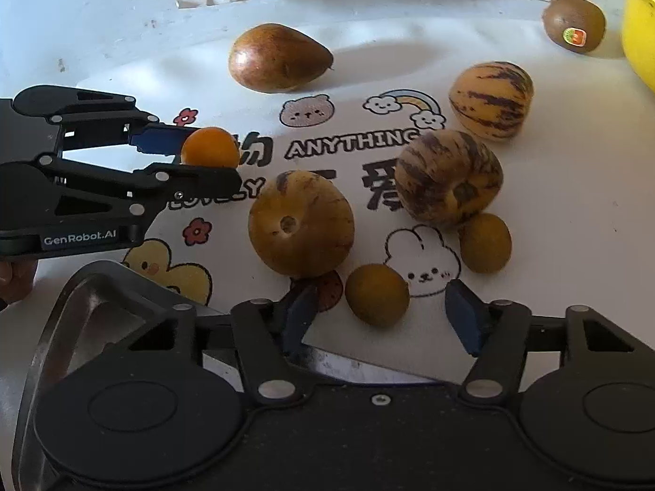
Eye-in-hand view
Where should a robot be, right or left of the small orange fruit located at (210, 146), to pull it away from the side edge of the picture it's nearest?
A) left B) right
B

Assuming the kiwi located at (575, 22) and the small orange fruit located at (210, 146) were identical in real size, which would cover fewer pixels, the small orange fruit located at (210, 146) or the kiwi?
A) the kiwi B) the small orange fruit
A

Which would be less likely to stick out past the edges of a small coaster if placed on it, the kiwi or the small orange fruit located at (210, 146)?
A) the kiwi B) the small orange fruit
B

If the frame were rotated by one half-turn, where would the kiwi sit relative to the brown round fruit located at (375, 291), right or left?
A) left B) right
A

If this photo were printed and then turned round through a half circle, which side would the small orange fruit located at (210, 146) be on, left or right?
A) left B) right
B

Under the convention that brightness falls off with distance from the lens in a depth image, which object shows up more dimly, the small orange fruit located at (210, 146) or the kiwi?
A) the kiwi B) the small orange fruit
A

